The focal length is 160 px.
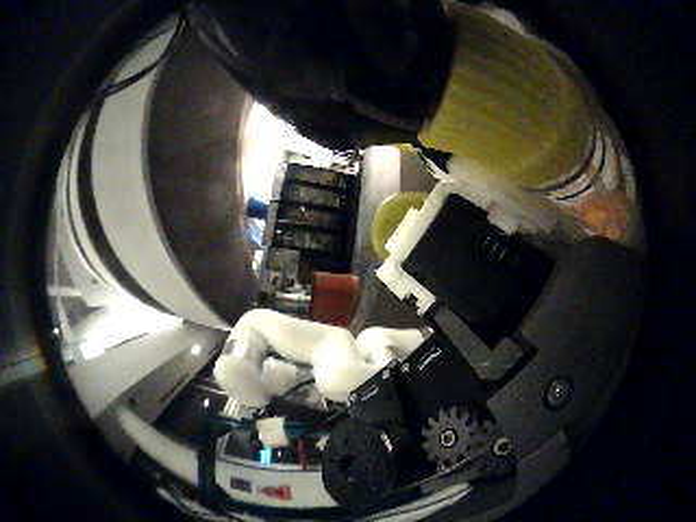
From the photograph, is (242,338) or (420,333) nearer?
(242,338)

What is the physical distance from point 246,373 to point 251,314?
0.429 ft

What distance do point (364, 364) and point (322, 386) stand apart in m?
0.08

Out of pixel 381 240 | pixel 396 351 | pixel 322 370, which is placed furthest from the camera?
pixel 381 240

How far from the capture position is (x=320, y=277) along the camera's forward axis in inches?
103.35

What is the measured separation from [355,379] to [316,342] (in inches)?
3.92

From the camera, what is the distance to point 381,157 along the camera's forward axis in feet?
9.25

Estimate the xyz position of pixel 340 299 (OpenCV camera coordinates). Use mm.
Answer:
(-95, 704, 2724)

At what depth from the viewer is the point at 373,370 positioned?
9.55 inches

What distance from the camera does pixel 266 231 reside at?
3.13 metres

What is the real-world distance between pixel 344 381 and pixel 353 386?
0.02 meters

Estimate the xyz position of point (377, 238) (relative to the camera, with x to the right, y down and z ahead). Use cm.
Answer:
(16.5, -10.1, 85.9)

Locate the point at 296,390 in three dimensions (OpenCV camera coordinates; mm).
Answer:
(-101, 275, 273)

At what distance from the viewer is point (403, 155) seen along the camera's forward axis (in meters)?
2.20

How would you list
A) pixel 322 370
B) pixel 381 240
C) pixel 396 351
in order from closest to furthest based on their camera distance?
pixel 322 370
pixel 396 351
pixel 381 240

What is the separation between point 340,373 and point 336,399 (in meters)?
0.05

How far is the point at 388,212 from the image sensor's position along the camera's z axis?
30.99 inches

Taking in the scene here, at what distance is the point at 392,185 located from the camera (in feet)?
7.67

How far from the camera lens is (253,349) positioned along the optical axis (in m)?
0.26

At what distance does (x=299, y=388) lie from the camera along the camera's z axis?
0.28 meters

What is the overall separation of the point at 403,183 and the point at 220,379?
2.54 metres
